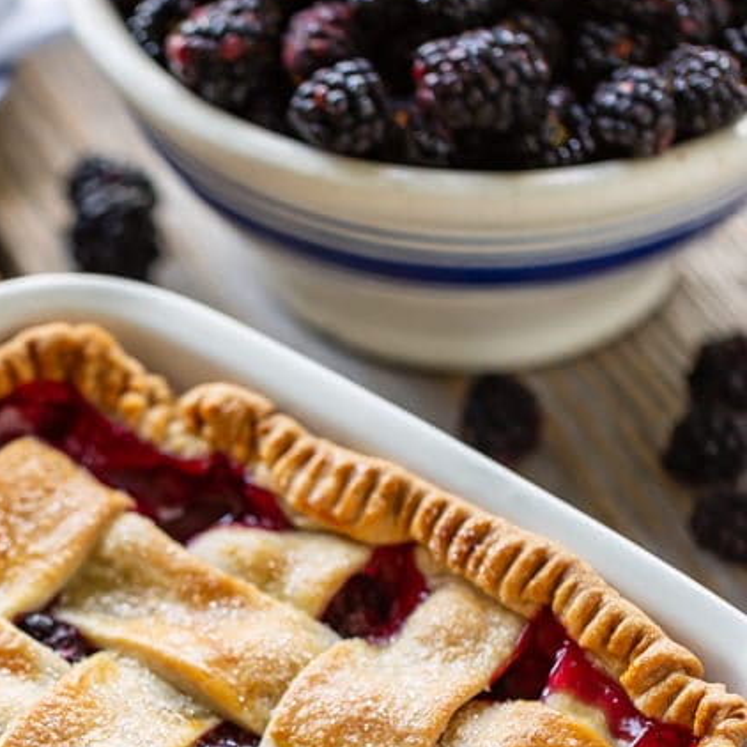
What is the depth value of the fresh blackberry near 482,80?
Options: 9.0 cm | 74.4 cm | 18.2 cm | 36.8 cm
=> 74.4 cm
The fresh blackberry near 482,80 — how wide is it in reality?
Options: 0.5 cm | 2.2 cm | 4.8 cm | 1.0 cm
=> 2.2 cm
